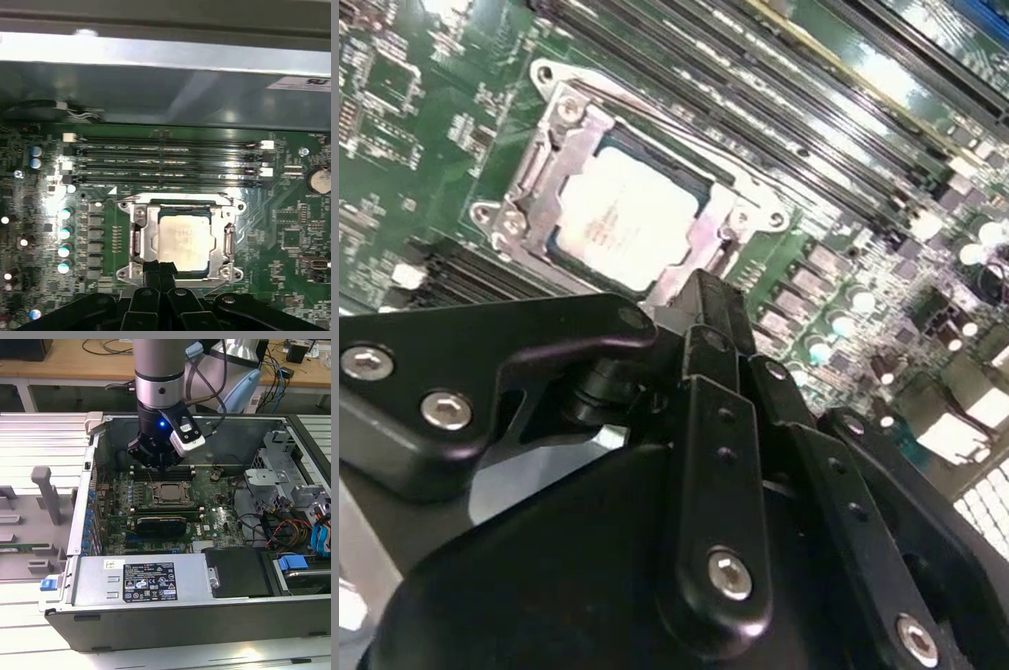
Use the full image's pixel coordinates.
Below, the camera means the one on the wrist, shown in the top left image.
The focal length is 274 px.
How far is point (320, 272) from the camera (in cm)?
22.2
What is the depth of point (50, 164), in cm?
21.5
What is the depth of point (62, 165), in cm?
19.8
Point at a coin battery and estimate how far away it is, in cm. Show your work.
Position in the image: (319, 181)
Opposite edges: (320, 168), (320, 194)
Apparent size = 194 − 168 = 26 px
Physical size ≈ 2.1 cm
Distance from the camera = focal length × physical size ÷ apparent size = 274 × 2.1 ÷ 26 = 22.1 cm
